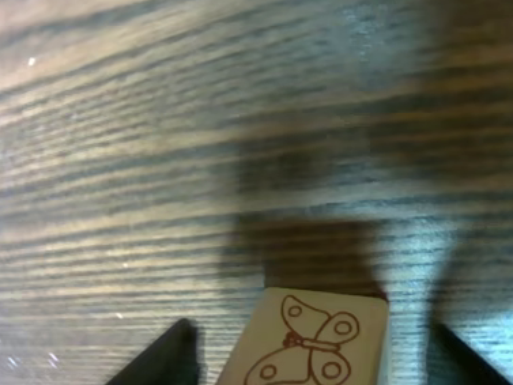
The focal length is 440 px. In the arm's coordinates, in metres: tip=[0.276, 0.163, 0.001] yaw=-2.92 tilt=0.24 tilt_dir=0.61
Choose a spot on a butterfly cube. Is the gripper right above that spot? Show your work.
Butterfly cube: pixel (306, 369)
Where the gripper would land: (321, 343)
Offset right in the picture: about 0.000 m
Offset up in the picture: about 0.005 m, ignoring height (the point only appears below the landing spot because of the viewpoint)
Picture right, in the arm's axes = (cos(yaw), sin(yaw)) = (cos(-2.92), sin(-2.92)) = (-0.976, -0.220)
Picture up, in the arm's axes = (-sin(yaw), cos(yaw)) = (0.220, -0.976)
Move = offset right * picture right + offset up * picture up = 0.000 * (-0.976, -0.220) + 0.005 * (0.220, -0.976) = (0.001, -0.005) m
New position = tip + move = (0.276, 0.163) + (0.001, -0.005) = (0.277, 0.158) m
Distance to move = sqrt(0.001^2 + (-0.005)^2) = 0.005 m
Lined up (within 0.02 m)? 0.005 < 0.02, so yes
